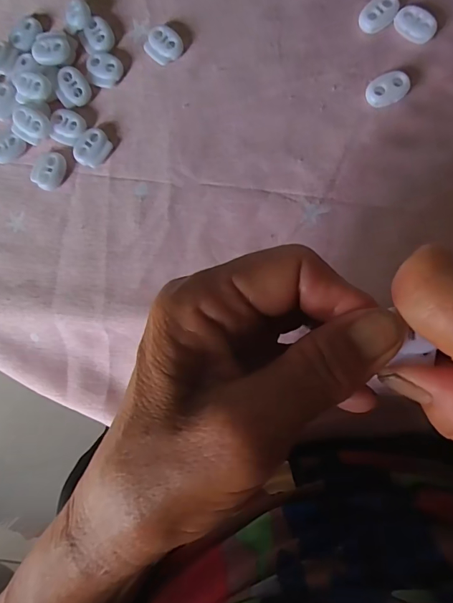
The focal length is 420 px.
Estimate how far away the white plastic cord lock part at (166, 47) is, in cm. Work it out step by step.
Opposite edges: (150, 29), (179, 57)
Real span ~ 2.3 cm
Span in pixels = sqrt((179 - 150)**2 + (57 - 29)**2) = 40 px
Distance from the camera = focal length * real span / span in pixels = 420 * 2.3 / 40 = 24.1 cm
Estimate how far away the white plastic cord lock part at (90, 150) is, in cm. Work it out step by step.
Opposite edges: (78, 162), (106, 134)
Real span ~ 2.3 cm
Span in pixels = sqrt((106 - 78)**2 + (162 - 134)**2) = 40 px
Distance from the camera = focal length * real span / span in pixels = 420 * 2.3 / 40 = 24.1 cm
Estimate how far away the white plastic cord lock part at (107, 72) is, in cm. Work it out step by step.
Opposite edges: (86, 68), (123, 68)
Real span ~ 2.2 cm
Span in pixels = 123 - 86 = 37 px
Distance from the camera = focal length * real span / span in pixels = 420 * 2.2 / 37 = 25.0 cm
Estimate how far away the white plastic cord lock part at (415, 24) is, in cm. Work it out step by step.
Opposite edges: (398, 11), (433, 36)
Real span ~ 2.3 cm
Span in pixels = sqrt((433 - 398)**2 + (36 - 11)**2) = 43 px
Distance from the camera = focal length * real span / span in pixels = 420 * 2.3 / 43 = 22.5 cm
